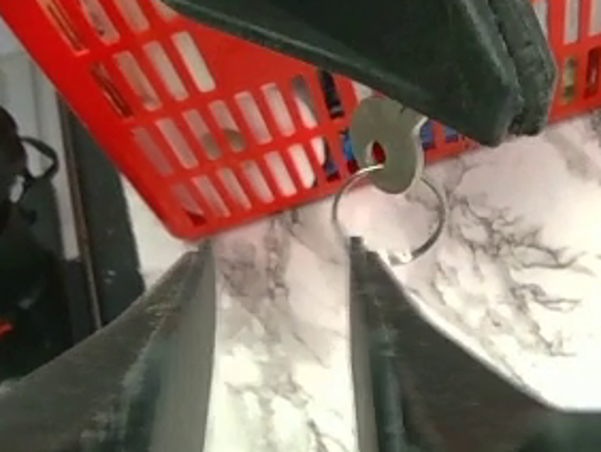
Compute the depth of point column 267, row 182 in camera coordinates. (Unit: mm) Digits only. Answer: 497
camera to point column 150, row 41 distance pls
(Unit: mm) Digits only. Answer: 402
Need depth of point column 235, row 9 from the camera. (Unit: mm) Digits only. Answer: 162
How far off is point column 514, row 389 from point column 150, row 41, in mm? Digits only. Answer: 344
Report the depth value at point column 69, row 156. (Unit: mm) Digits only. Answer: 627
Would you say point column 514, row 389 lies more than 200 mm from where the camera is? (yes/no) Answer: No.
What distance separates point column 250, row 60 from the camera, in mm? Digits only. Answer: 423
